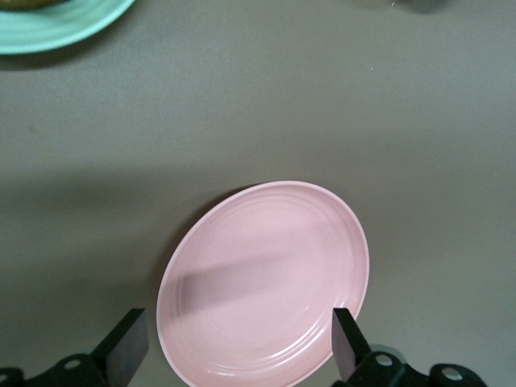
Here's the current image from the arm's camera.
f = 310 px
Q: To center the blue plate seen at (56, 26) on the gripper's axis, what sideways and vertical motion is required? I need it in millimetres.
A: left by 110 millimetres, up by 161 millimetres
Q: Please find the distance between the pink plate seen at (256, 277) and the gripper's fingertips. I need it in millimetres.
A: around 115 millimetres
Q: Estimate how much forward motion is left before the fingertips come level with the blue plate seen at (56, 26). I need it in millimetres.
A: around 32 millimetres
